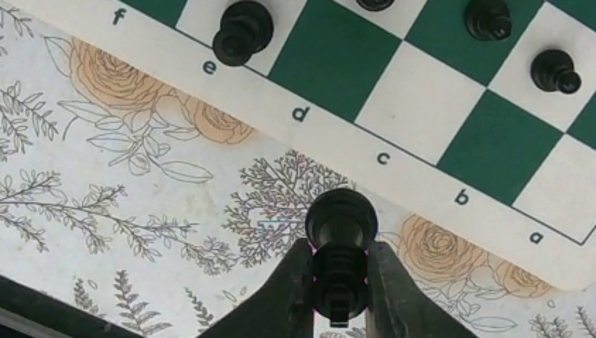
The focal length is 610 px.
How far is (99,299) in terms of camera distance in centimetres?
27.5

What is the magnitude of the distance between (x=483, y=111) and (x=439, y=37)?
0.111 feet

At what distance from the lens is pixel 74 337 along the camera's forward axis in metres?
0.284

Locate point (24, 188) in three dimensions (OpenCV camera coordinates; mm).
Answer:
(-110, 8, 256)

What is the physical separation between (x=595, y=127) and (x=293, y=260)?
161 mm

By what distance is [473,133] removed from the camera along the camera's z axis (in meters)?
0.234

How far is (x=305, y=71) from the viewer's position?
22.9 cm

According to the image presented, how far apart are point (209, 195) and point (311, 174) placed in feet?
0.140

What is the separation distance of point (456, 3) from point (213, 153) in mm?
108

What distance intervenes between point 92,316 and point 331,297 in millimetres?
178

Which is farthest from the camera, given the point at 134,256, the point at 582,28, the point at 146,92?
the point at 134,256

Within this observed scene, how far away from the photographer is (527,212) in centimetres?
24.6

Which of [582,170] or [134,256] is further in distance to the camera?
[134,256]

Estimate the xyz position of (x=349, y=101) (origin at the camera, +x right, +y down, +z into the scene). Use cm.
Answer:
(2.0, -2.6, 23.2)

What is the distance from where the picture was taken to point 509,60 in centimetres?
22.2

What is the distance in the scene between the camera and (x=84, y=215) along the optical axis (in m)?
0.259

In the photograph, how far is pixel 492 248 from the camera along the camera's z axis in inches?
9.98

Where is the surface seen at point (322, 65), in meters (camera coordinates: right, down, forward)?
(0.010, -0.038, 0.228)

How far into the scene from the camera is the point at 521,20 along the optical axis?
216mm

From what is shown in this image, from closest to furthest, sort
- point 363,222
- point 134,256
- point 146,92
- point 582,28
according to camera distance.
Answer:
point 363,222 < point 582,28 < point 146,92 < point 134,256

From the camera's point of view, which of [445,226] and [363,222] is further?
[445,226]

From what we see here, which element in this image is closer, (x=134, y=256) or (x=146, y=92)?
(x=146, y=92)

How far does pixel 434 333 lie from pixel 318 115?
15.6 cm
